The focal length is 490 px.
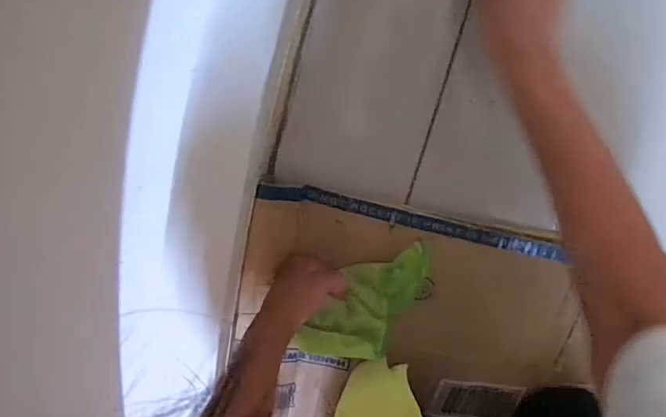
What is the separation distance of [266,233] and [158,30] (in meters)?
0.238

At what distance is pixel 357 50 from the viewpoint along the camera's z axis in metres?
1.048

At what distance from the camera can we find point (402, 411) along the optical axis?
48.3cm

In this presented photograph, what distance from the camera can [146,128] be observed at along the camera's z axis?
41.4 cm

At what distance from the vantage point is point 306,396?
24.07 inches

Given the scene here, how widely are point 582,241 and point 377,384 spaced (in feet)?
1.026

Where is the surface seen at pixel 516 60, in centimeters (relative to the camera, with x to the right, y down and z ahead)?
(12.8, -10.4, 31.4)

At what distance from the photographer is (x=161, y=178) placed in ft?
1.405

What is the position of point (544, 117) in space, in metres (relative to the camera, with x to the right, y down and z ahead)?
(0.143, -0.060, 0.303)

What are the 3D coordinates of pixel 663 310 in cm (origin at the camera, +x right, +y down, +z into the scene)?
(22.4, 7.7, 27.3)

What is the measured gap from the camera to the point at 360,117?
1062 mm

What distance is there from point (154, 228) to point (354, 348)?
0.780ft

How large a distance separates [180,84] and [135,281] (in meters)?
0.210

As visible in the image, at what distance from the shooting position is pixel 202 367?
507 millimetres

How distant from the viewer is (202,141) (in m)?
0.410

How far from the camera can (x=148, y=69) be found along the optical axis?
394 millimetres

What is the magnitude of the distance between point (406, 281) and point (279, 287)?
13.7 centimetres
